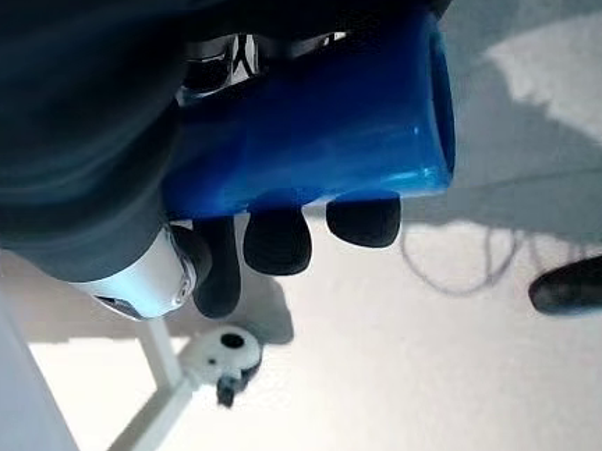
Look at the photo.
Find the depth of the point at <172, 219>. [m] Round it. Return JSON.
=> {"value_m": 0.11}
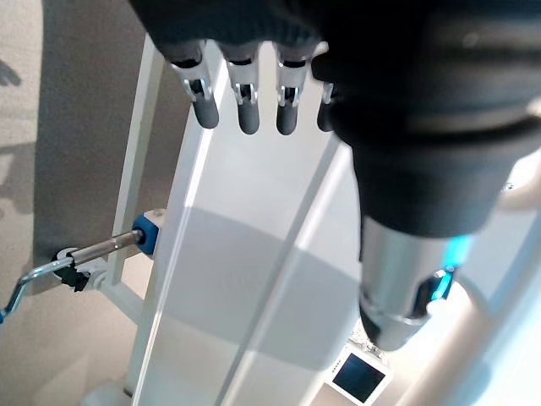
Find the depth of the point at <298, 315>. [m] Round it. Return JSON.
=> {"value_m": 0.27}
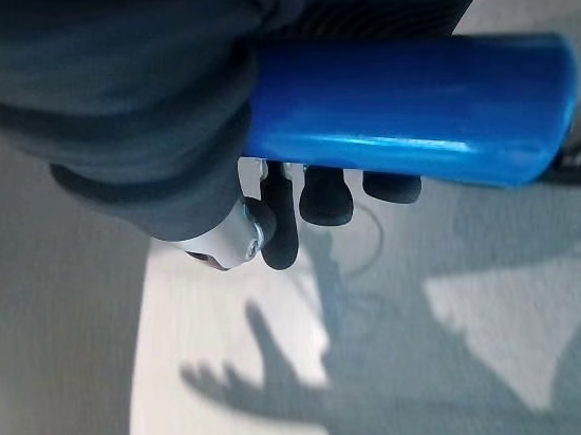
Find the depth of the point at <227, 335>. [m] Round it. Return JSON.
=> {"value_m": 0.44}
